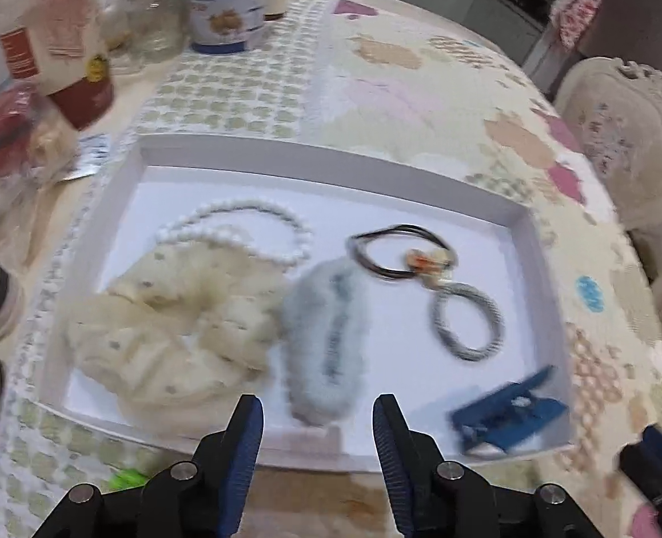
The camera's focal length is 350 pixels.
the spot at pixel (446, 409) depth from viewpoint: 205 mm
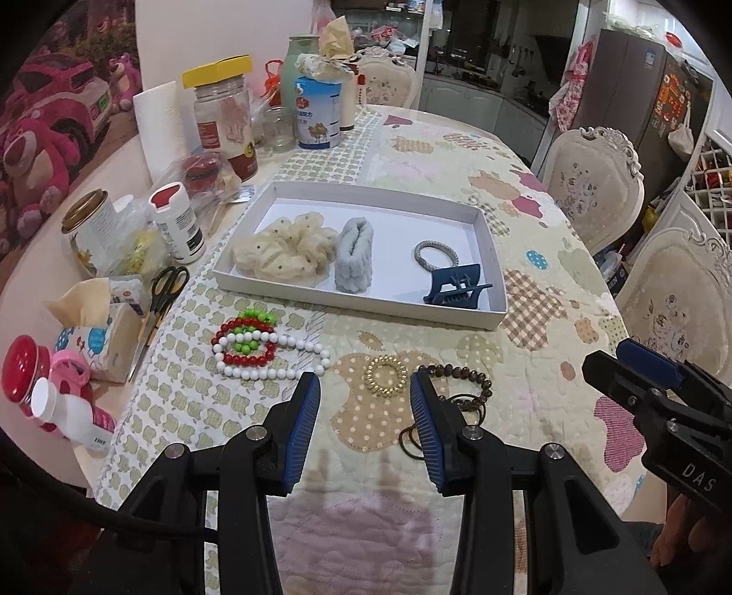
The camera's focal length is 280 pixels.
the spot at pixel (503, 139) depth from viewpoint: 2484 mm
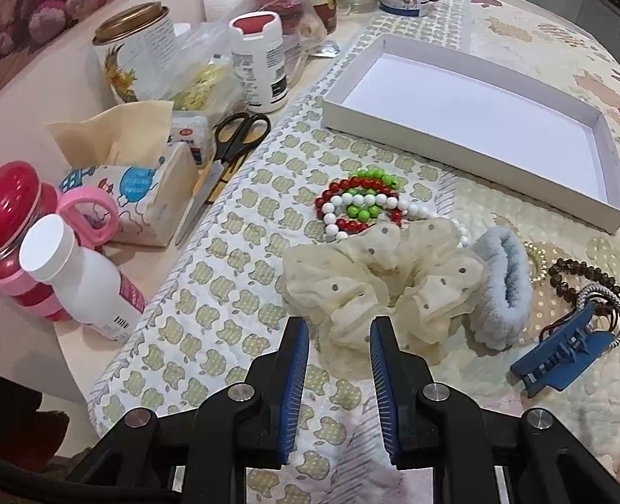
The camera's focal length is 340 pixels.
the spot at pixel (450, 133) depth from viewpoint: 326 mm
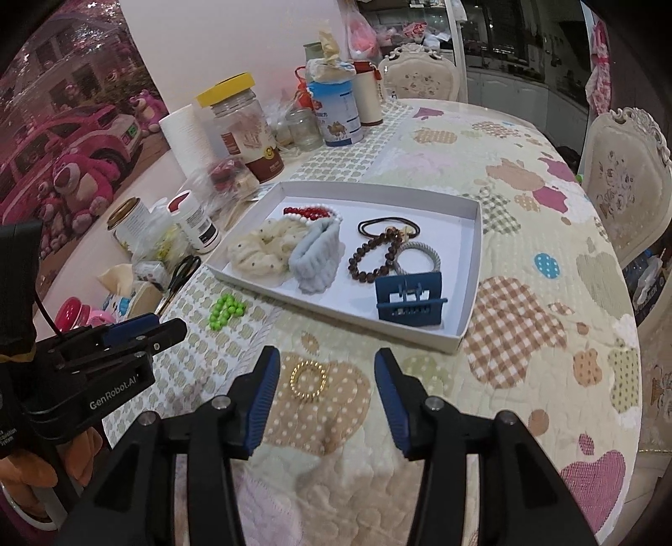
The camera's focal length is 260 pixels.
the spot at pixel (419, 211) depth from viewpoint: 340 mm
